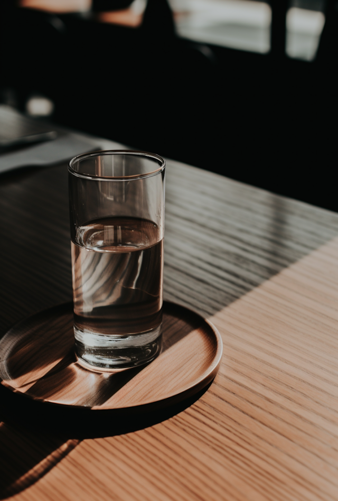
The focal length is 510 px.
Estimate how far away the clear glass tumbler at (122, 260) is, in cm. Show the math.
Edges: (115, 150), (115, 371)
Real size ≈ 18.6 cm
Size in pixels = 371 − 150 = 221 px
Distance = focal length × real size / size in pixels = 510 × 18.6 / 221 = 42.9 cm
